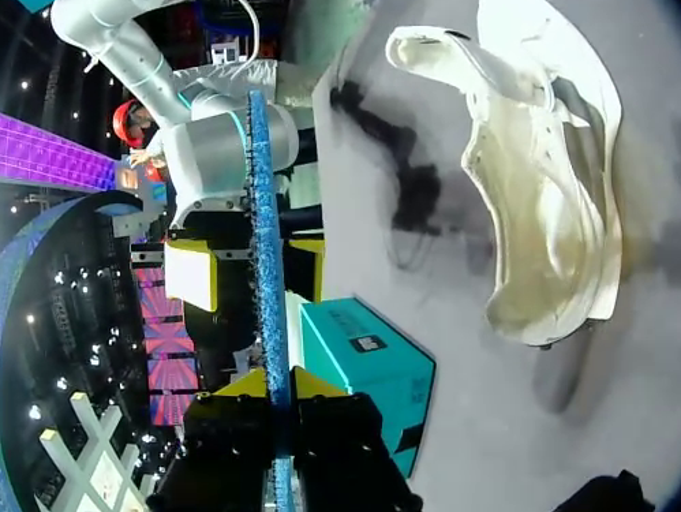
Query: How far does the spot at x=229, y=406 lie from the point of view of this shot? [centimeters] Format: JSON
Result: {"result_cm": 7.6}
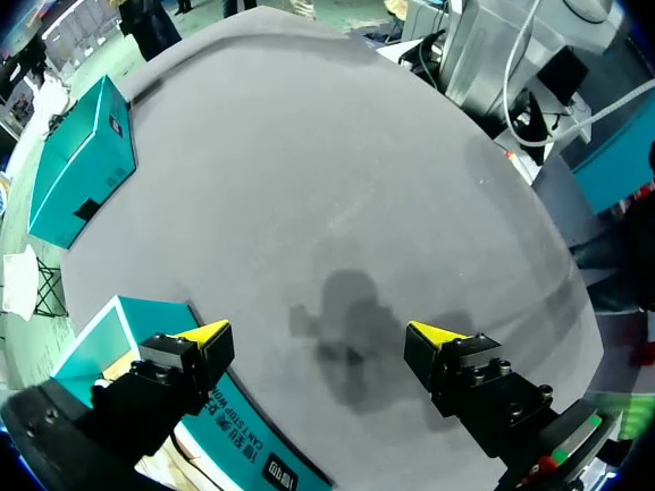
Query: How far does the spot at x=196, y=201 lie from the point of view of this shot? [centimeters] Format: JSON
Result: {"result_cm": 34.4}
